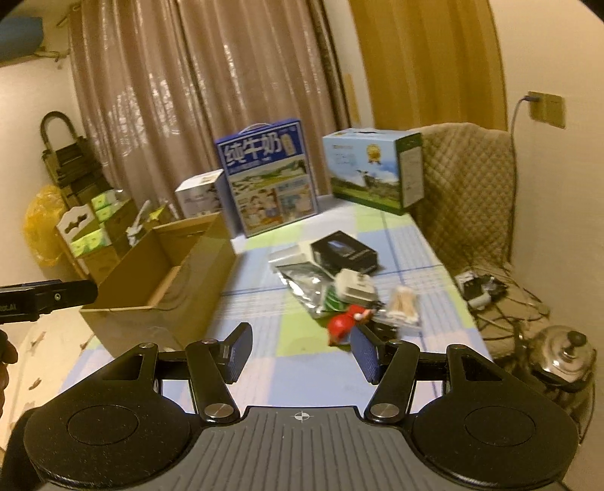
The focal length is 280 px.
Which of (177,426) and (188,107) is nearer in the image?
(177,426)

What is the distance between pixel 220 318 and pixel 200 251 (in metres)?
0.136

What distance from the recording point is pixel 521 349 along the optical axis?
0.492 meters

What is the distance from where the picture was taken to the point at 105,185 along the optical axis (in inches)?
71.04

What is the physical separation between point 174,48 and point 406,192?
5.554 ft

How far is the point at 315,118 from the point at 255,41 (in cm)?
63.0

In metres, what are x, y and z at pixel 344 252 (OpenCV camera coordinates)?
(0.083, -0.015, 0.544)

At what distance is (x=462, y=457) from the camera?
0.038 metres

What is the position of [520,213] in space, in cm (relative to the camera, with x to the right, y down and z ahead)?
(78.3, -16.7, 77.8)

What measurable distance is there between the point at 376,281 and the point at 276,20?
160.4cm

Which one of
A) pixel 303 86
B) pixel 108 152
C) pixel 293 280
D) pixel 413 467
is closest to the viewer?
pixel 413 467

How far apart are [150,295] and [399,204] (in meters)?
0.675

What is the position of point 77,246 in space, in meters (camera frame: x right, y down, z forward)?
(-1.189, -0.075, 1.149)

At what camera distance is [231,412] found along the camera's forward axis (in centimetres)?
5.6

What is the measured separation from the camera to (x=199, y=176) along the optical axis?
0.779 metres

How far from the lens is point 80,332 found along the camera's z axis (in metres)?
1.020

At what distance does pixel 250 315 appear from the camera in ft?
1.699

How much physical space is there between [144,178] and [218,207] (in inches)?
57.08

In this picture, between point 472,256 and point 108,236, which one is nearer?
point 472,256

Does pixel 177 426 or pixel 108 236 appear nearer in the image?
pixel 177 426

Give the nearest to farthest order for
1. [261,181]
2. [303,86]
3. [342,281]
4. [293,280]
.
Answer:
[342,281] → [293,280] → [261,181] → [303,86]

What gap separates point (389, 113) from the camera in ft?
2.508

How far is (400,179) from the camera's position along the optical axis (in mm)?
652
